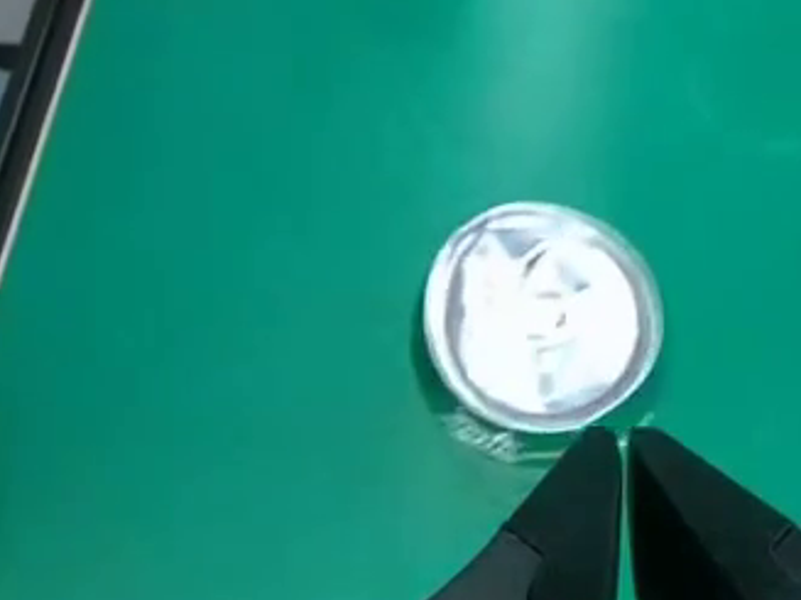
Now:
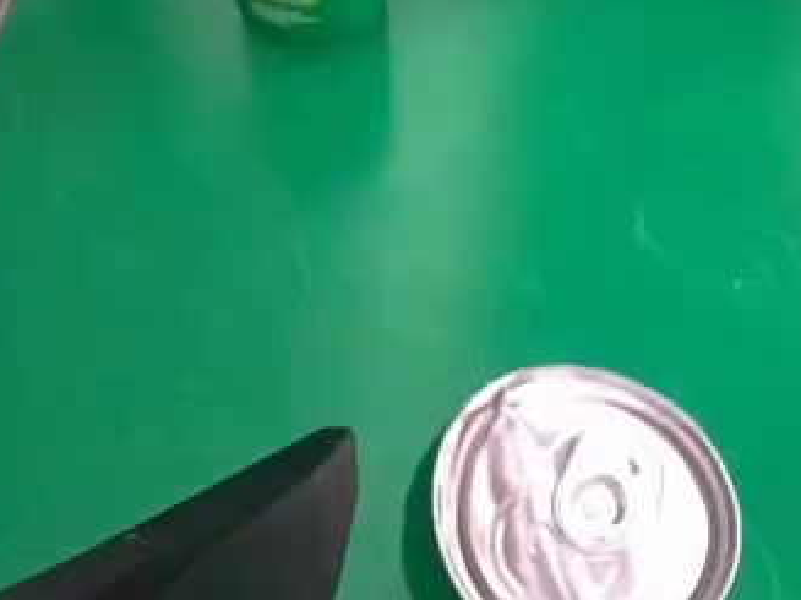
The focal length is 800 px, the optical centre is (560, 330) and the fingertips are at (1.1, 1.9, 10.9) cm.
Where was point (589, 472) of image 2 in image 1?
[541, 288]
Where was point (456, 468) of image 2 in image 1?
[448, 272]
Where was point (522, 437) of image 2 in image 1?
[498, 254]
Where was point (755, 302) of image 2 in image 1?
[790, 163]
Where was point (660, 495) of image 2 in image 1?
[596, 310]
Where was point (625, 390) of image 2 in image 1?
[586, 228]
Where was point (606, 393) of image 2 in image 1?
[569, 228]
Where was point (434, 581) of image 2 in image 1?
[426, 354]
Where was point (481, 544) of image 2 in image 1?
[459, 330]
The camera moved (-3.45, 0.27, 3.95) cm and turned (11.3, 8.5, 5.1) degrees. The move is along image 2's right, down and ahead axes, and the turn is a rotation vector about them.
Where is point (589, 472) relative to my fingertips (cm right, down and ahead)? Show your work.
Match in image 1: (541, 288)
Lens distortion: small
With the camera's turn undone = (541, 288) rotated by (-11.3, -8.5, -5.1) degrees = (423, 455)
Disparity in x = 423 − 589 = -166 px
Pixels from centre = 423 − 560 = -137 px
Depth = (focal length × move right − pixels from centre × move ahead) ÷ disparity = (800 × (-3.45) − (-137) × 3.95) ÷ (-166) = (-2760 − (-541.15)) ÷ (-166) = -2218.85 ÷ (-166) = 13.4 cm
Right of the camera = (x − centre x) × depth ÷ focal length = (589 − 560) × 13.4 ÷ 800 = 0.5 cm
Down from the camera = (y − centre y) × depth ÷ focal length = (472 − 330) × 13.4 ÷ 800 = 2.4 cm
Offset = (right, down, depth) − fingertips = (0.5, 2.4, 13.4) − (1.1, 1.9, 10.9) = (-0.6, 0.5, 2.5) cm
Would the fingertips close on that exact spot? no
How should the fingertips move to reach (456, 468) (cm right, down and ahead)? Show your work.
Match in image 1: (448, 272)
Lens distortion: small
With the camera's turn undone = (448, 272) rotated by (-11.3, -8.5, -5.1) degrees = (324, 447)
Disparity in x = 324 − 456 = -132 px
Pixels from centre = 324 − 560 = -236 px
Depth = (focal length × move right − pixels from centre × move ahead) ÷ disparity = (800 × (-3.45) − (-236) × 3.95) ÷ (-132) = (-2760 − (-932.2)) ÷ (-132) = -1827.8 ÷ (-132) = 13.8 cm
Right of the camera = (x − centre x) × depth ÷ focal length = (456 − 560) × 13.8 ÷ 800 = -1.8 cm
Down from the camera = (y − centre y) × depth ÷ focal length = (468 − 330) × 13.8 ÷ 800 = 2.4 cm
Offset = (right, down, depth) − fingertips = (-1.8, 2.4, 13.8) − (1.1, 1.9, 10.9) = (-2.9, 0.5, 2.9) cm
Would the fingertips close on that exact spot? no
